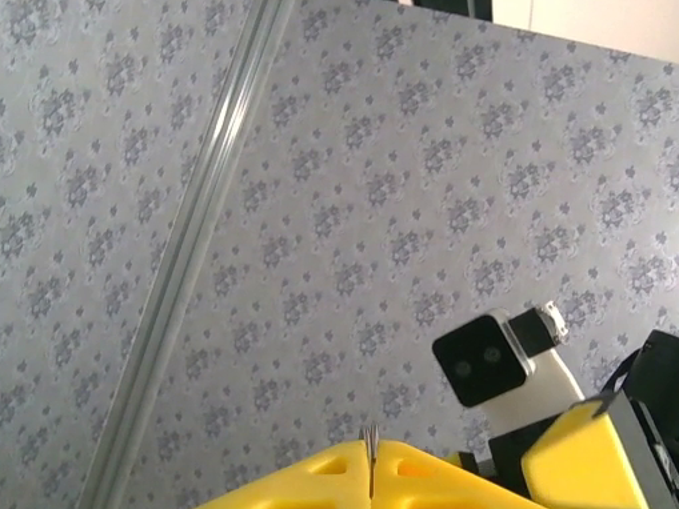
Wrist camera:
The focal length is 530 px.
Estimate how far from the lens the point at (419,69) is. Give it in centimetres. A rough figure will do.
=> 71 cm
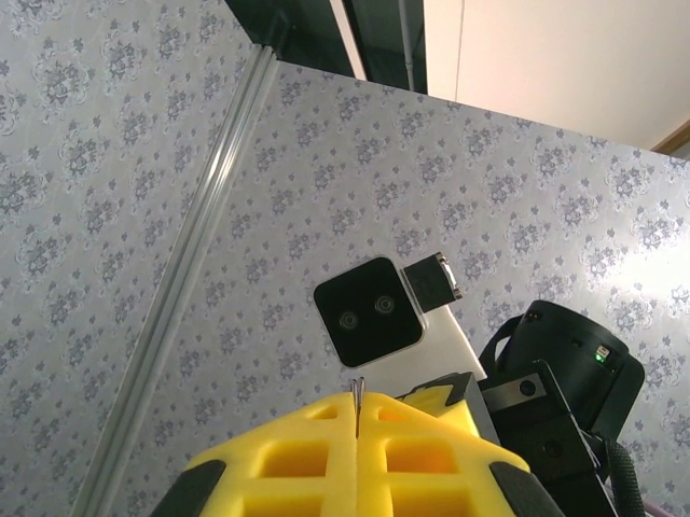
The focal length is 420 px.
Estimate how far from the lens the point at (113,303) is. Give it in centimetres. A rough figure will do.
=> 65 cm
